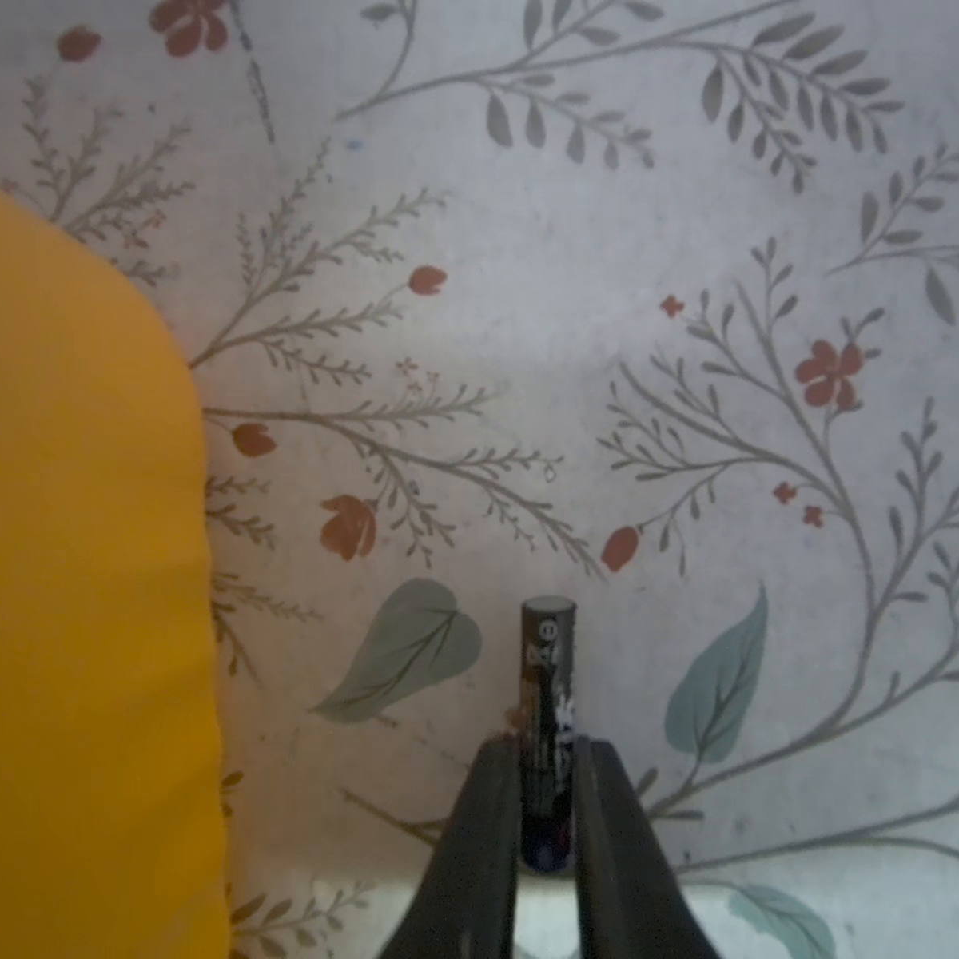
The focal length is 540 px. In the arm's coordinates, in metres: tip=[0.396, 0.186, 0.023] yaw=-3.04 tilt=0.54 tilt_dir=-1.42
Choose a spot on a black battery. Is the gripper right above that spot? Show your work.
Black battery: at (549, 681)
Going straight down, the gripper lands at: (548, 775)
Gap right in the image ≈ 0.000 m
Gap up in the image ≈ 0.017 m
Image right, in the arm's axes = (cos(yaw), sin(yaw)) = (cos(-3.04), sin(-3.04)) = (-0.995, -0.101)
Image up, in the arm's axes = (-sin(yaw), cos(yaw)) = (0.101, -0.995)
Move = gap right × image right + gap up × image up = 0.000 × (-0.995, -0.101) + 0.017 × (0.101, -0.995) = (0.002, -0.017) m
Target = tip + move = (0.396, 0.186) + (0.002, -0.017) = (0.398, 0.169) m
Distance to move = √(0.002² + (-0.017)²) = 0.017 m
Lined up (within 0.02 m)? 0.017 < 0.02, so yes
